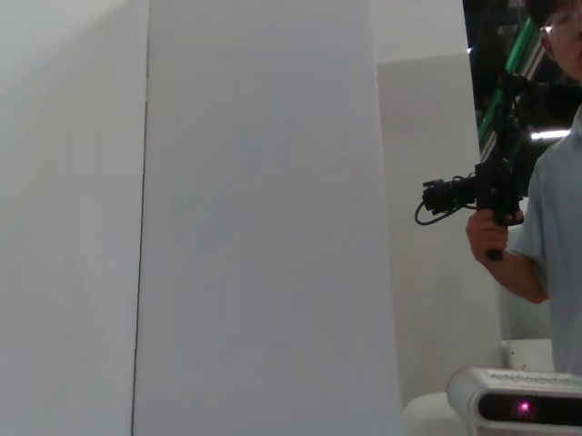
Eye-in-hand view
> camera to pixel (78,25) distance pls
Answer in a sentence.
Seen from the camera, pixel (78,25) lies at a depth of 73.4 centimeters.
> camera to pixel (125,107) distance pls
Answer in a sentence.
Seen from the camera, pixel (125,107) lies at a depth of 86.1 centimeters.
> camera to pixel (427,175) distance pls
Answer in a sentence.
Seen from the camera, pixel (427,175) lies at a depth of 195.2 centimeters.
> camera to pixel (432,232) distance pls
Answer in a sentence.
Seen from the camera, pixel (432,232) lies at a depth of 189.0 centimeters.
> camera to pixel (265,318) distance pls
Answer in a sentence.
Seen from the camera, pixel (265,318) lies at a depth of 85.6 centimeters.
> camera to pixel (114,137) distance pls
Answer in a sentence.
Seen from the camera, pixel (114,137) lies at a depth of 81.5 centimeters.
